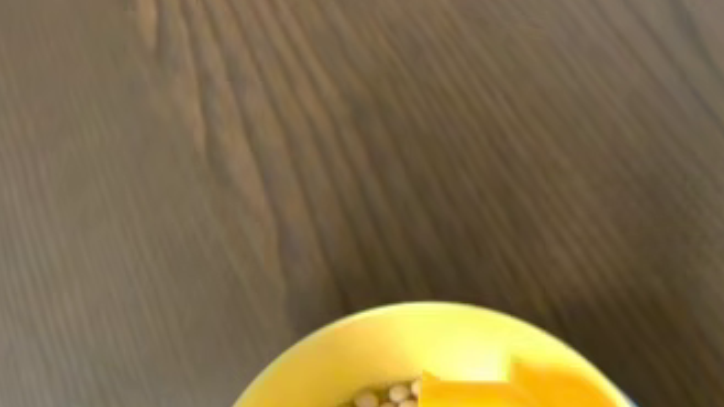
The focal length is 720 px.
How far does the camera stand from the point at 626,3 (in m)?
0.342

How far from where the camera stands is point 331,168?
1.055 ft

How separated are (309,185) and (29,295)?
0.130m

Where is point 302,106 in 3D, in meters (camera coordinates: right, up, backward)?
(-0.027, 0.045, -0.341)

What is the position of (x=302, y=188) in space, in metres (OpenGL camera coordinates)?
(-0.026, 0.006, -0.318)

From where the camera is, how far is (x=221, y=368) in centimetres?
28.3

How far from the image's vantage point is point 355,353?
20.4 centimetres

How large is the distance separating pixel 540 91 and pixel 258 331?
0.163m

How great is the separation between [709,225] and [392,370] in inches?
5.97

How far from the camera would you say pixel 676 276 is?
0.888 ft

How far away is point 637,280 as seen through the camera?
272 millimetres

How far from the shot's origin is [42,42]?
0.390 metres

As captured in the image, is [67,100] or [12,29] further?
[12,29]

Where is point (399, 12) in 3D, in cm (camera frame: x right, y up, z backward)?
(1.9, 9.4, -36.2)

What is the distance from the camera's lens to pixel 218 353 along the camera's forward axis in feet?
0.940

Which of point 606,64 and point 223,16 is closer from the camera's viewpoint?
point 606,64

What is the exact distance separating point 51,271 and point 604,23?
0.276 m

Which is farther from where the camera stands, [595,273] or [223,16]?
[223,16]

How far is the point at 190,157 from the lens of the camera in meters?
0.337

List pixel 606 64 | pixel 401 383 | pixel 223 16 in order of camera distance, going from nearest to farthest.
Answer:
pixel 401 383 → pixel 606 64 → pixel 223 16

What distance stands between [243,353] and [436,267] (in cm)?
8.5

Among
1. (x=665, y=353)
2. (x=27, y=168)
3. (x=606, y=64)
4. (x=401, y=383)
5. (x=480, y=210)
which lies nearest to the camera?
(x=401, y=383)
